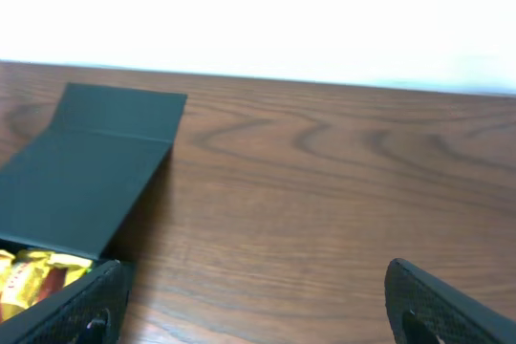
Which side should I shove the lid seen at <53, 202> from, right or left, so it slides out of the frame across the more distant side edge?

left

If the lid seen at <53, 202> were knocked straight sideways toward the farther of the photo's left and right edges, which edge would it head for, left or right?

right

